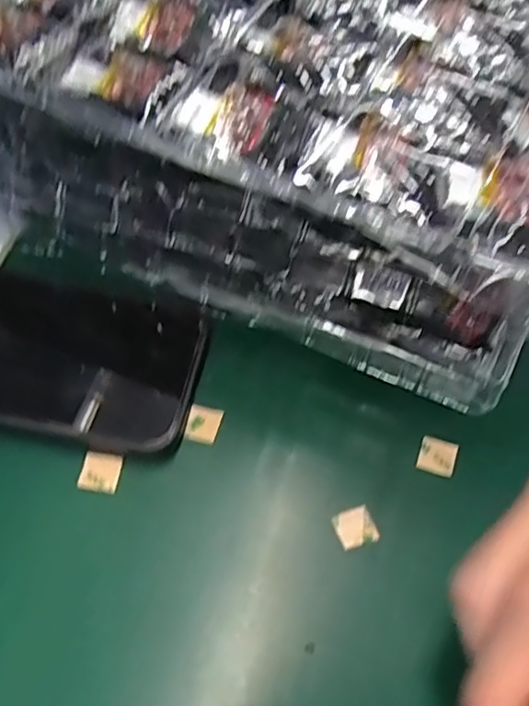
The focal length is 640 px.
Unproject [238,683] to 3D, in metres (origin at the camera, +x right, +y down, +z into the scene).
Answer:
(-0.012, 0.148, 0.265)

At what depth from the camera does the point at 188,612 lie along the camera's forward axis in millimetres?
279

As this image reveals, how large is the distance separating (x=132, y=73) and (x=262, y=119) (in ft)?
0.190

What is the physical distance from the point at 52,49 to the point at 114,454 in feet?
0.514

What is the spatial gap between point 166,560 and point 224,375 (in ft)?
0.296

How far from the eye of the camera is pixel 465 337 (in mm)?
263

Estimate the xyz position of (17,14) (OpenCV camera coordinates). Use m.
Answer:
(-0.101, -0.133, 0.293)

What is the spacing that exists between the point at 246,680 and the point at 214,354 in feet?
0.489

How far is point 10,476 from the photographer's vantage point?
0.269 metres

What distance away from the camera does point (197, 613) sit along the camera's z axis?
0.914 feet

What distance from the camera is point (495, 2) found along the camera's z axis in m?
0.306

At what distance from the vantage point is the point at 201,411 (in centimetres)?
28.1

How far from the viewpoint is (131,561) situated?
28.0cm

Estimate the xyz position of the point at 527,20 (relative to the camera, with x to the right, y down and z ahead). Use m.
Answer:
(0.111, -0.135, 0.299)

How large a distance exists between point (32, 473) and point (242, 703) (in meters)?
0.136

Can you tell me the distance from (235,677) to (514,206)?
22.0 cm

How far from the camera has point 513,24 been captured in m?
0.296

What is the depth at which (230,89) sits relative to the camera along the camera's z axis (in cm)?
26.7
